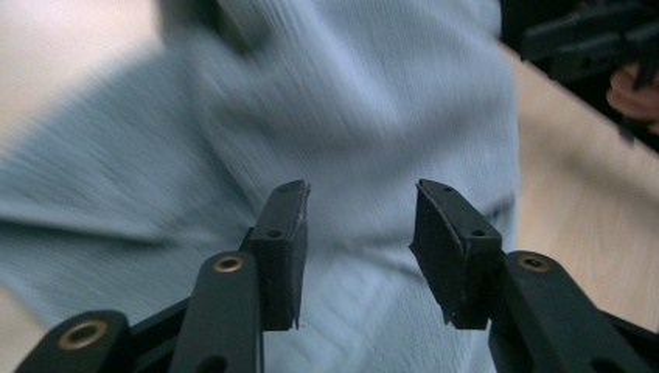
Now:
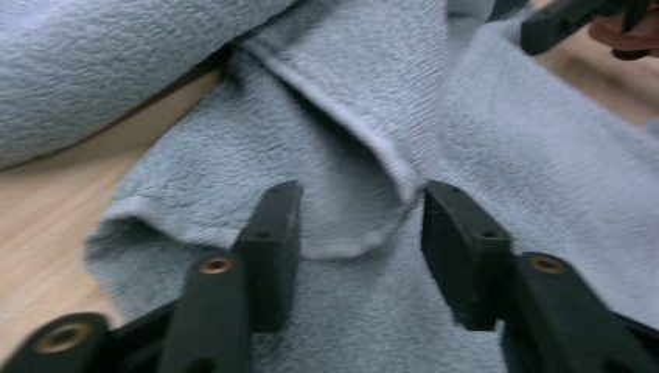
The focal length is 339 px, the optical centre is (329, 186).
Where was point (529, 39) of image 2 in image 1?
moved
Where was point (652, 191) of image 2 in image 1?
out of view
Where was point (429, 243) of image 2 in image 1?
on the gripper
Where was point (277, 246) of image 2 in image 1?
on the gripper
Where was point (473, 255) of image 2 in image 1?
on the gripper
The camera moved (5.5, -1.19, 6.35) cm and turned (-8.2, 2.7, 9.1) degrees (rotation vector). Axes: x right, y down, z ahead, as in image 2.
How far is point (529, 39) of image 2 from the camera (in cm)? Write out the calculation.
Match in image 1: it moved, so can't triangulate
Depth by eye: about 18.7 cm
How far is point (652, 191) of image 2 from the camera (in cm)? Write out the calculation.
Match in image 1: out of view, so can't triangulate
Depth by eye: about 18.8 cm
